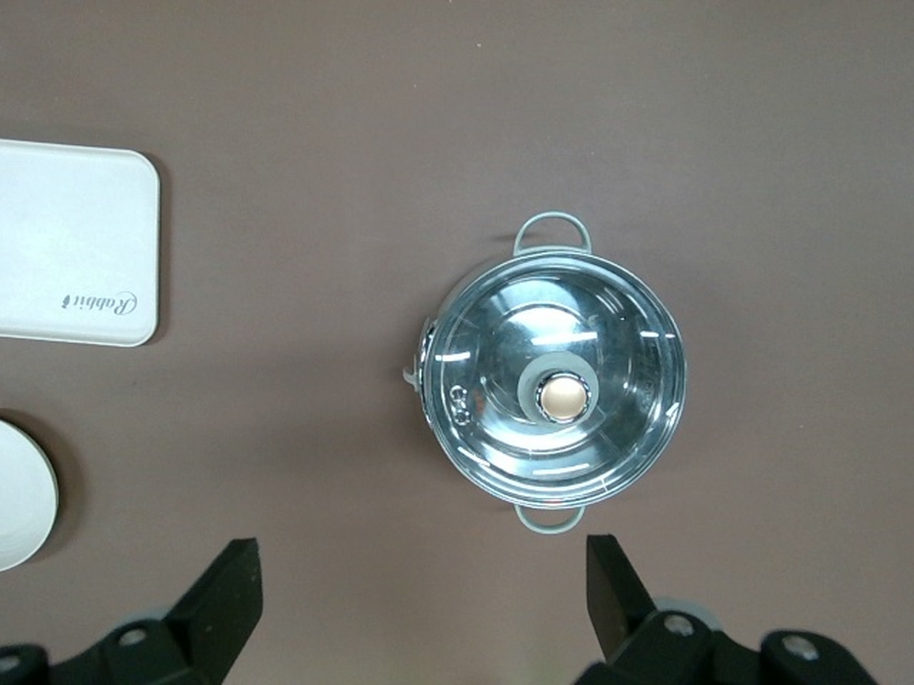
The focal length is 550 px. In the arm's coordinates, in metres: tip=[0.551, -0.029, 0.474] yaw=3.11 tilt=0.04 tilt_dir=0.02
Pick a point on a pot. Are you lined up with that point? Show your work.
Pot: at (547, 374)
Spot straight below the gripper: (461, 356)
Error right in the image ~ 0.075 m
Error up in the image ~ -0.003 m
Image right, in the arm's axes = (cos(yaw), sin(yaw)) = (cos(3.11), sin(3.11)) = (-1.000, 0.032)
Image up, in the arm's axes = (-sin(yaw), cos(yaw)) = (-0.032, -1.000)
Move = error right * image right + error up * image up = 0.075 * (-1.000, 0.032) + (-0.003) * (-0.032, -1.000) = (-0.075, 0.005) m
New position = tip + move = (0.551, -0.029) + (-0.075, 0.005) = (0.476, -0.024) m
Length of the move = sqrt((-0.075)**2 + 0.005**2) = 0.075 m
Lined up (within 0.02 m)? 0.075 >= 0.02, so no
